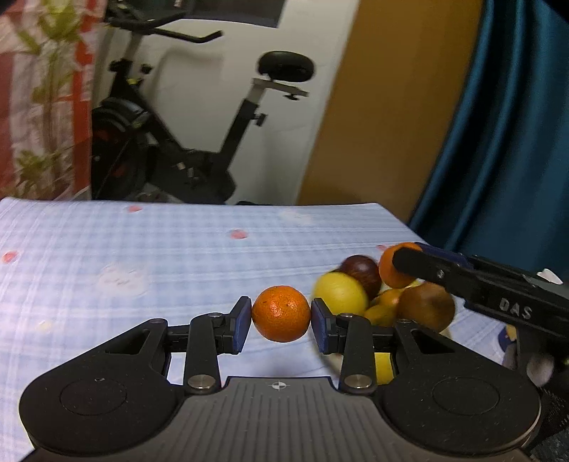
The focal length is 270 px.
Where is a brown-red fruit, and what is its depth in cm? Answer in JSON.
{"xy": [425, 306], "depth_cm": 22.2}
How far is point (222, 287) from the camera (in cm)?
30.0
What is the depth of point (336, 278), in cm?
27.1
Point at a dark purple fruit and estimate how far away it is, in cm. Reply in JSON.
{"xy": [361, 270], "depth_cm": 29.3}
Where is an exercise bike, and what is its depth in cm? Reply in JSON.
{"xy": [171, 149], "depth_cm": 76.1}
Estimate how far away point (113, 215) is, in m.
0.355
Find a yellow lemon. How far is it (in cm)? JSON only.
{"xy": [340, 293], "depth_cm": 25.8}
